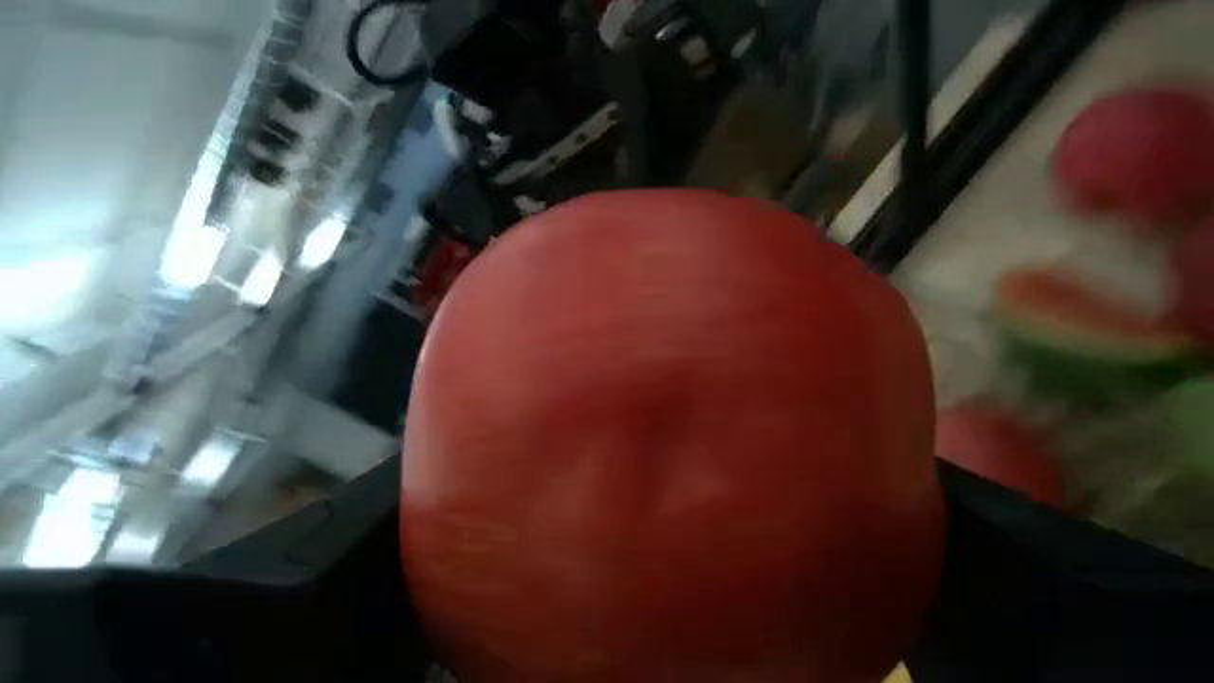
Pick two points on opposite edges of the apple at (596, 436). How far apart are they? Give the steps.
Physical size ≈ 6.1 cm
Edge pixels: (404, 436), (934, 436)
Size in the image = 934 - 404 = 530 px
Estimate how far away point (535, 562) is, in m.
0.063
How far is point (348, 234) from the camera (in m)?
4.377
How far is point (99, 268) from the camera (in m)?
3.482
